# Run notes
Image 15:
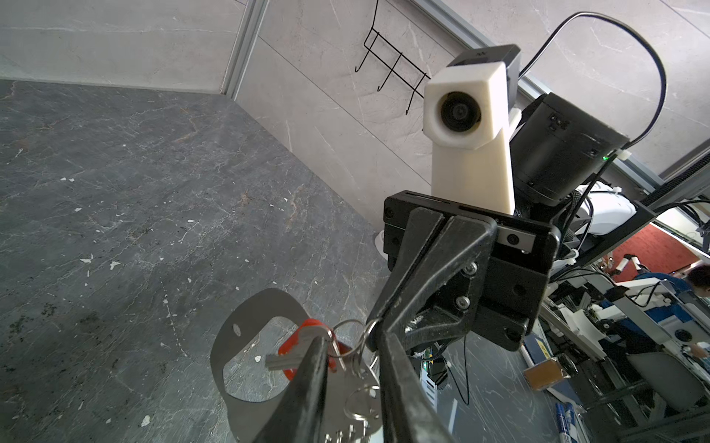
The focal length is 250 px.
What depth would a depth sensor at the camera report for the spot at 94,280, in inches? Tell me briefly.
Estimated at 11.0 inches.
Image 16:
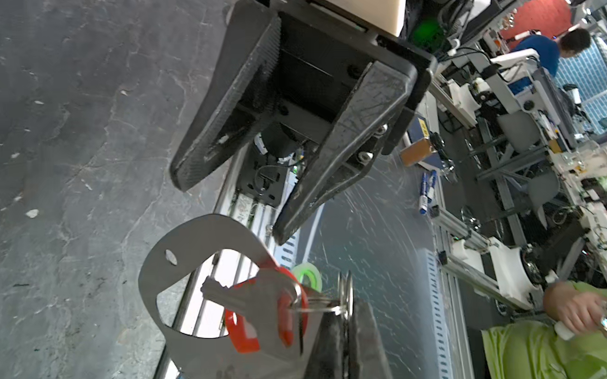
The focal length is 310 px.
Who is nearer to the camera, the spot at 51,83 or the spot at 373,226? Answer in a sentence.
The spot at 51,83 is nearer the lens.
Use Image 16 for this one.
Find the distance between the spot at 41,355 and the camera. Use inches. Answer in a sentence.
The depth is 11.9 inches.
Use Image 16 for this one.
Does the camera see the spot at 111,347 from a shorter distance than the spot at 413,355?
yes
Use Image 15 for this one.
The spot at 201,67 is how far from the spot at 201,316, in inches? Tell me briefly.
About 25.3 inches, straight-line.
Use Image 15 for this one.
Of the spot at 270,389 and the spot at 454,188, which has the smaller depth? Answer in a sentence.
The spot at 454,188 is nearer the lens.
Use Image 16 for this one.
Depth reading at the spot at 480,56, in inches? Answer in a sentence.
The camera is 24.3 inches from the spot at 480,56.
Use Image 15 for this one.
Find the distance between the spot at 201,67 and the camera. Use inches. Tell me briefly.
26.4 inches.
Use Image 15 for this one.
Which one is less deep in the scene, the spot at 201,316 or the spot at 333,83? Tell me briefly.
Looks like the spot at 201,316.
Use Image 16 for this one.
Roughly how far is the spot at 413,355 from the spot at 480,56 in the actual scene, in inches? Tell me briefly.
Roughly 23.0 inches in a straight line.
